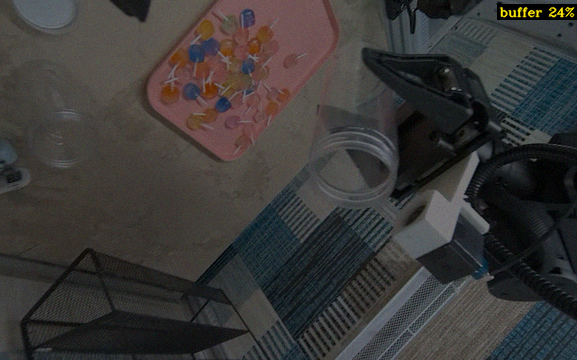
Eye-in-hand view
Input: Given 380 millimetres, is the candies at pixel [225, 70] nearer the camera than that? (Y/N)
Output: N
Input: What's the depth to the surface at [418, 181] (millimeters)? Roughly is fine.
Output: 254
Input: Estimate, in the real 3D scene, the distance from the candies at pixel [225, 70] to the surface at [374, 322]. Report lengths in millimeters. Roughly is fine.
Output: 471
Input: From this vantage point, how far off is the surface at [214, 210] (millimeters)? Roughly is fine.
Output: 660
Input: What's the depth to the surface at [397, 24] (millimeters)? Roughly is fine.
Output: 669
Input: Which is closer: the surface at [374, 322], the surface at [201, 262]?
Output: surface at [374, 322]
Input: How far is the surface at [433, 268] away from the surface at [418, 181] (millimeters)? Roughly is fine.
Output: 78
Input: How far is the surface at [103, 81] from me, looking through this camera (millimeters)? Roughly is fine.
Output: 392
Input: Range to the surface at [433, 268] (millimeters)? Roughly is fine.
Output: 197
